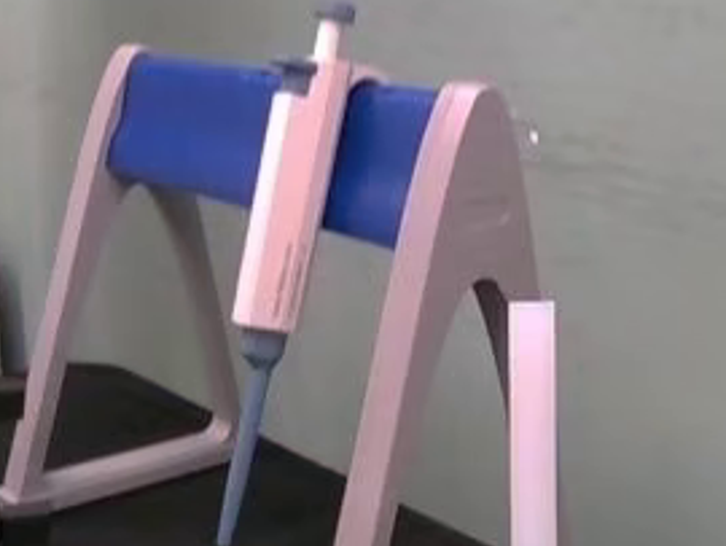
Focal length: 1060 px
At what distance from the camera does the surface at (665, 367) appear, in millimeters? About 817 millimeters
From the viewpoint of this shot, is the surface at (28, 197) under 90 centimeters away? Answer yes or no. No
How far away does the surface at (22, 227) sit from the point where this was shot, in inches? About 65.8 inches
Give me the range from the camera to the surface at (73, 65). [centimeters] About 146.8 centimeters
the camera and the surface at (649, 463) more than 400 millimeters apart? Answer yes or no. Yes
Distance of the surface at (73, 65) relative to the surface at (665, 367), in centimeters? About 97.2 centimeters
